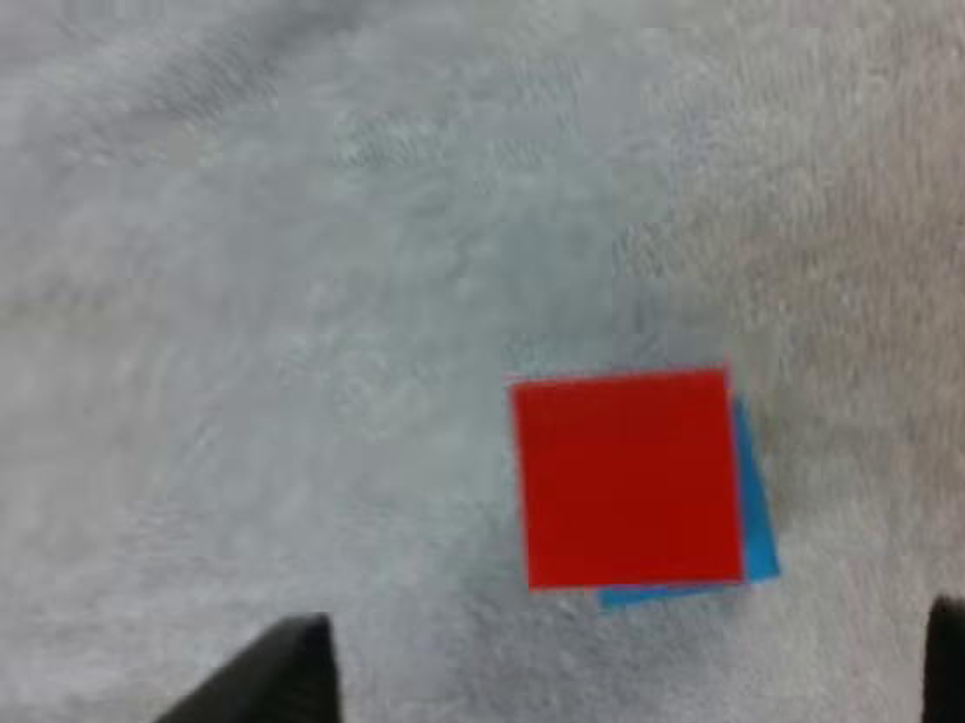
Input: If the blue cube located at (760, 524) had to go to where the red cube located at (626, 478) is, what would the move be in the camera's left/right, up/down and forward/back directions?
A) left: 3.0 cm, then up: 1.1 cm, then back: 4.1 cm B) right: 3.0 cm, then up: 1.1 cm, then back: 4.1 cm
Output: A
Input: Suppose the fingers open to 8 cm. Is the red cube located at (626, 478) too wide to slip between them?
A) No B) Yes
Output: A
